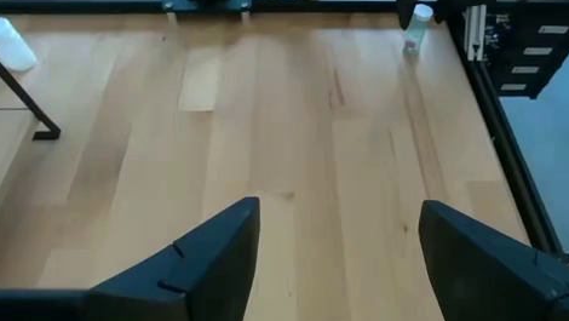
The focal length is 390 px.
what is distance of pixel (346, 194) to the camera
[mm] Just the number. 416
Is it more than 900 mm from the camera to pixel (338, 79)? nope
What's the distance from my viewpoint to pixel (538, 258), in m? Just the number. 0.067
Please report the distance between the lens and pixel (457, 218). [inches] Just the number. 3.4
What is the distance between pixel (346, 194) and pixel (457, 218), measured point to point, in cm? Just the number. 33.1
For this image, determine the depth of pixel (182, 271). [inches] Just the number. 2.6
